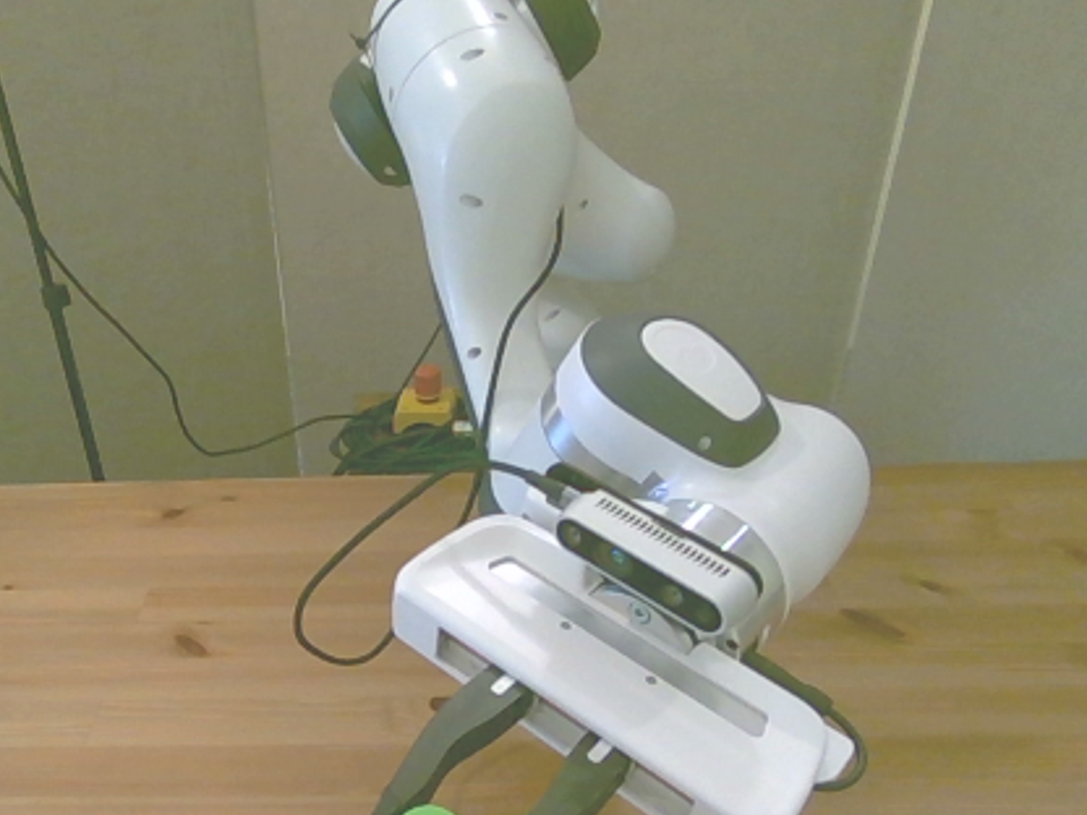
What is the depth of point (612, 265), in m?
0.642
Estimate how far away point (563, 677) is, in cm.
43.2
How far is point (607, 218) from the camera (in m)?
0.627
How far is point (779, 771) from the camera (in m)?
0.402
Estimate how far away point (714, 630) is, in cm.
44.9
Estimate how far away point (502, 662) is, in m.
0.440
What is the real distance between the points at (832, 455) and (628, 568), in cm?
13.7
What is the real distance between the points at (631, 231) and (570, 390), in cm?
17.8
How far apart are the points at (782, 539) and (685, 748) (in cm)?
13.0
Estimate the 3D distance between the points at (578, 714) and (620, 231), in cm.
34.7
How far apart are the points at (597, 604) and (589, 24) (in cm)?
35.9
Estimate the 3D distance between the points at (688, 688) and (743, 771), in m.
0.045
